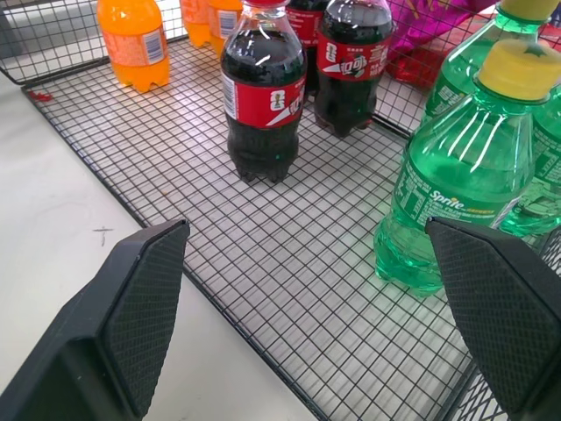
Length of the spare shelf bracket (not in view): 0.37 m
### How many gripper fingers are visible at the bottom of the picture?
There are two gripper fingers visible.

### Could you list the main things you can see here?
Soda bottles, a wire mesh basket, gripper fingers, a pale surface

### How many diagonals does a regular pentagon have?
A regular pentagon has five diagonals.

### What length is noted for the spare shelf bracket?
0.37 m

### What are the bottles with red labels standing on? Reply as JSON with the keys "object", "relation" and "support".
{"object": "bottles with red labels", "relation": "on", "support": "wire mesh"}

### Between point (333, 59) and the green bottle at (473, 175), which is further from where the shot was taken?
point (333, 59)

